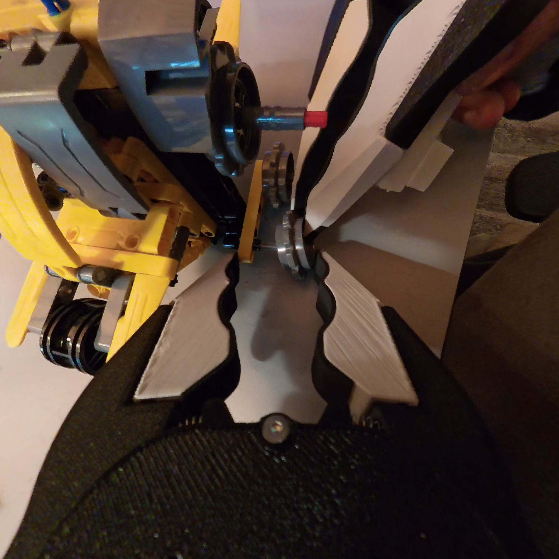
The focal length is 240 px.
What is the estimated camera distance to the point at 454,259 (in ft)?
0.459

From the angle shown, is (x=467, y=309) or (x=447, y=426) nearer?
(x=447, y=426)

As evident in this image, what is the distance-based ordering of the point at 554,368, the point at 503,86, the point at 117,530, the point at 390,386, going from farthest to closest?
the point at 503,86 > the point at 554,368 > the point at 390,386 > the point at 117,530

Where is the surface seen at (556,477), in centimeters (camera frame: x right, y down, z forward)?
(9.7, 6.9, 8.3)

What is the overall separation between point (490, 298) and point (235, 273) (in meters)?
0.123

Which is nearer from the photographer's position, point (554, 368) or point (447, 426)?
point (447, 426)

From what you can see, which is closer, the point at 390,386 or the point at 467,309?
the point at 390,386

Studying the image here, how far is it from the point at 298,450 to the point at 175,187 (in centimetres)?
10.2

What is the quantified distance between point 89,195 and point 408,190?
0.557 ft

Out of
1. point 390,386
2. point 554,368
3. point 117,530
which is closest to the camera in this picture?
point 117,530

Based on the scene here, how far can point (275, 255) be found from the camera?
16.2 cm

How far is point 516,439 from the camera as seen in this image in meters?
0.095

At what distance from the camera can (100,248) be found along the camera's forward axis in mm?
94

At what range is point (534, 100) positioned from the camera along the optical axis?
0.129 m

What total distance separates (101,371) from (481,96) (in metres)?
0.194

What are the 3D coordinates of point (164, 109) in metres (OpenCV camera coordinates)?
(-0.032, -0.048, 0.067)

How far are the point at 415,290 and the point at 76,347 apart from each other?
167 millimetres

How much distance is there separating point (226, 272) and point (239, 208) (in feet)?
0.181

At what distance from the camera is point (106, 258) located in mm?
93

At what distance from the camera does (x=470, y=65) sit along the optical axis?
0.071 m

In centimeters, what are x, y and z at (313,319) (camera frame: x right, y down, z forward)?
(2.1, 2.5, 14.6)

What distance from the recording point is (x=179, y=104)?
0.216 ft

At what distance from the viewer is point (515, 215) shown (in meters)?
0.237
